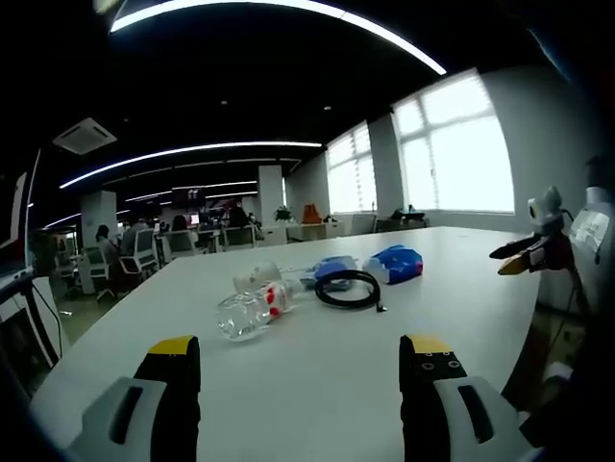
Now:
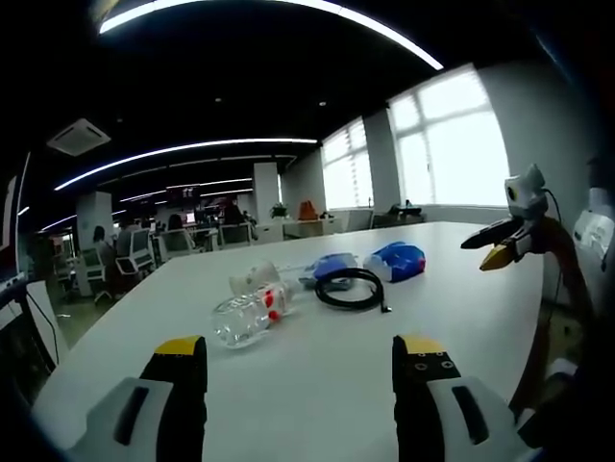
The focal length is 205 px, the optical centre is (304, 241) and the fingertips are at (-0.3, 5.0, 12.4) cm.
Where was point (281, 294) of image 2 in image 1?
[283, 292]
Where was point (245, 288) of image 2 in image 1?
[248, 286]
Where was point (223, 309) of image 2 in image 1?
[227, 304]
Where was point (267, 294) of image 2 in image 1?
[269, 291]
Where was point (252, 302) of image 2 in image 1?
[254, 299]
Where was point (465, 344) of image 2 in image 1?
[458, 342]
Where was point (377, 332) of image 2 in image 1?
[374, 330]
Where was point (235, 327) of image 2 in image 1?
[239, 321]
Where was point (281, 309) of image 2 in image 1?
[281, 306]
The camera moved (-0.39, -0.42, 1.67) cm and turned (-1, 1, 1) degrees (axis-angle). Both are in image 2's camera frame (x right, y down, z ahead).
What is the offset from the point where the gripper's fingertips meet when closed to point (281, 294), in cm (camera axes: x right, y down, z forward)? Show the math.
In image 1: (283, 292)
Lens distortion: small
Without the rotation = (283, 292) rotated by (1, -1, -1) degrees = (280, 289)
Parallax in y = 289 − 294 = -5 px, too small to triangulate
Depth ≈ 30.6 cm
Right of the camera ≈ -3.5 cm
Down from the camera ≈ 8.1 cm
Offset = (right, down, depth) − fingertips = (-3.5, 8.1, 30.6) − (-0.3, 5.0, 12.4) = (-3.2, 3.1, 18.2) cm
Is that point where the fingertips would close? no
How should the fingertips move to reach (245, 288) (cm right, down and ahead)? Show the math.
In image 1: (248, 286)
Lens distortion: small
Without the rotation = (248, 286) rotated by (1, -1, -1) degrees = (245, 283)
Parallax in y = 283 − 288 = -5 px, too small to triangulate
Depth ≈ 36.6 cm
Right of the camera ≈ -11.1 cm
Down from the camera ≈ 8.7 cm
Offset = (right, down, depth) − fingertips = (-11.1, 8.7, 36.6) − (-0.3, 5.0, 12.4) = (-10.8, 3.7, 24.2) cm
Is that point where the fingertips would close? no
